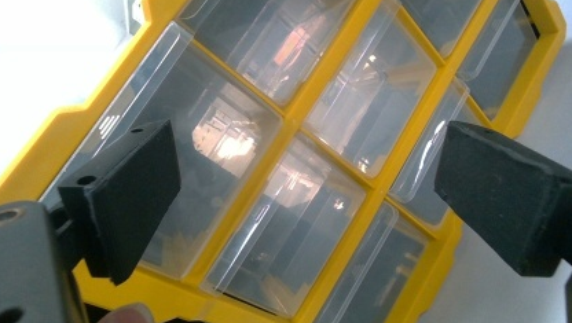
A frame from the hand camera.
Please report the distance between the lens and point (347, 210). (in cm) Return JSON.
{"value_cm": 22.7}
Looking at this photo, what's the depth of point (301, 298)? (in cm) Return JSON.
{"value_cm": 22.0}
How far does point (461, 41) lie from the point of view of this shot? (in cm) Return JSON.
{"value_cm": 25.1}
